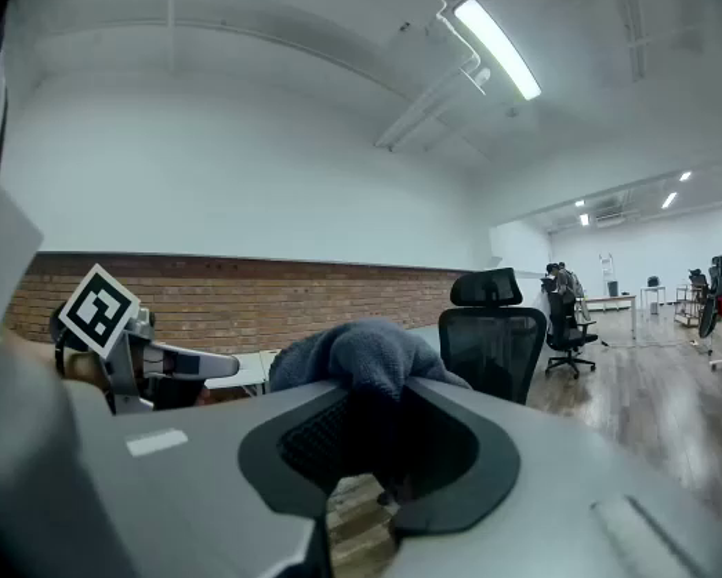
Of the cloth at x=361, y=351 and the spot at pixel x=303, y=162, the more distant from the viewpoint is the spot at pixel x=303, y=162.
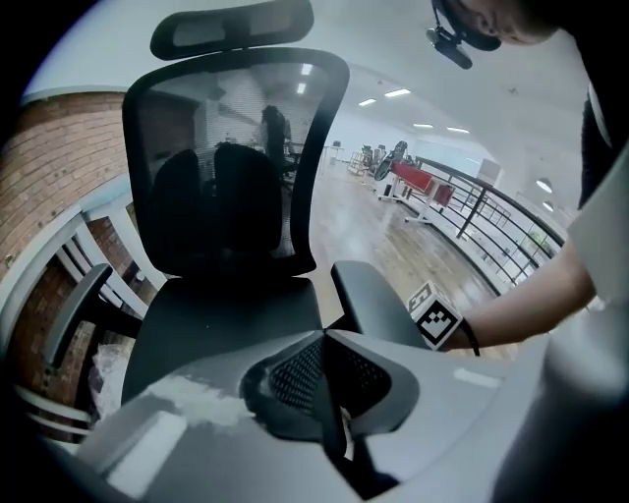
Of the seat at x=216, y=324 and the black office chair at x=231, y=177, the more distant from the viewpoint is the seat.
